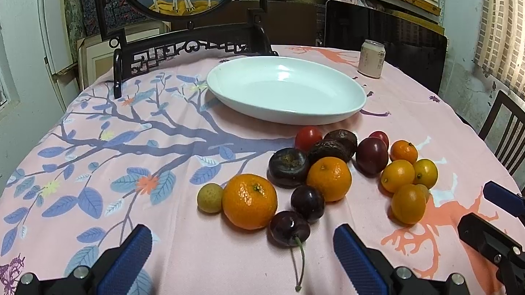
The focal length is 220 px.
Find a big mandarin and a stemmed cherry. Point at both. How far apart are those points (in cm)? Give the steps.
Big mandarin: pixel (249, 200), depth ≈ 16.2 cm
Stemmed cherry: pixel (289, 232), depth ≈ 15.3 cm
Offset across the image ≈ 3.6 cm
Depth offset = 16.2 - 15.3 = 0.9 cm
Distance = √(offset across the image² + depth offset²) = √(3.6² + 0.9²) = 3.7 cm
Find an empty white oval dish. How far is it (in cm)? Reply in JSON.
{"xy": [287, 94], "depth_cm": 35.2}
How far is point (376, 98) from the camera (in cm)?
36.4
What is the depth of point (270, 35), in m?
1.10
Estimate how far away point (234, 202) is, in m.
0.16
